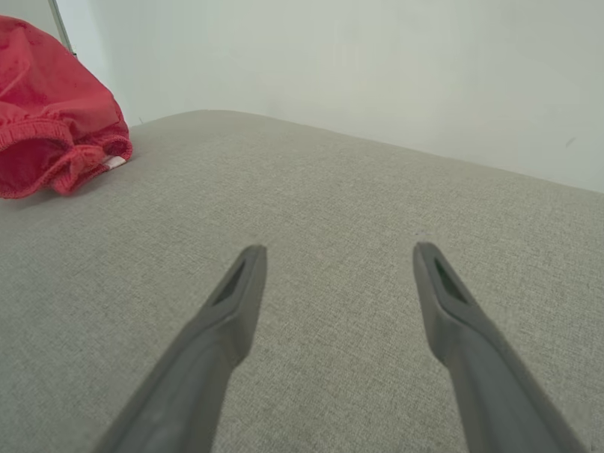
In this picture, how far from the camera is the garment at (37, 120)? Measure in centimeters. 33.9 centimeters
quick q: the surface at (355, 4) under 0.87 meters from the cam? Yes
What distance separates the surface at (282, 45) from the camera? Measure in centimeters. 68.8 centimeters
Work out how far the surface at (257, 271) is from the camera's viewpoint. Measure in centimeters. 10.4 centimeters
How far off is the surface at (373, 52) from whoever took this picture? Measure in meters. 0.581 meters
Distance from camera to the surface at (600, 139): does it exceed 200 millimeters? Yes
